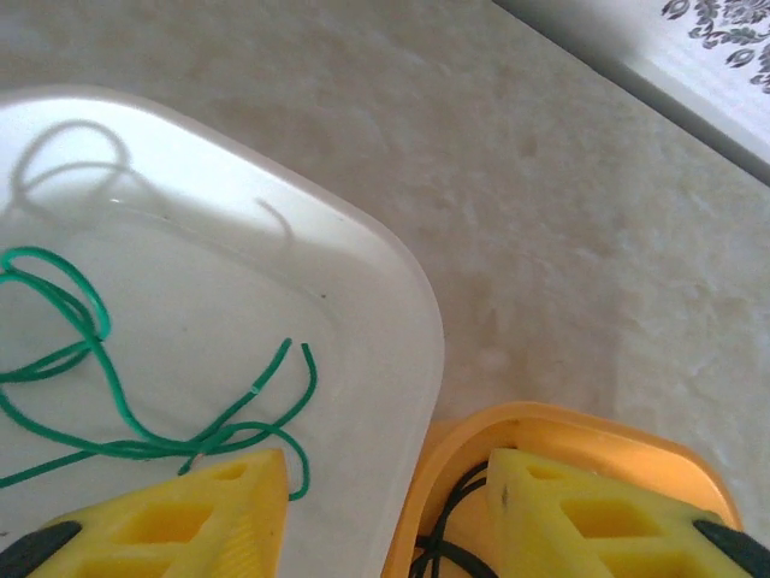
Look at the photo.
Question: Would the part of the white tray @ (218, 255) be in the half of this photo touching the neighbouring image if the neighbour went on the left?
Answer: yes

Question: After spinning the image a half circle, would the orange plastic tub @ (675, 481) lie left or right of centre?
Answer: left

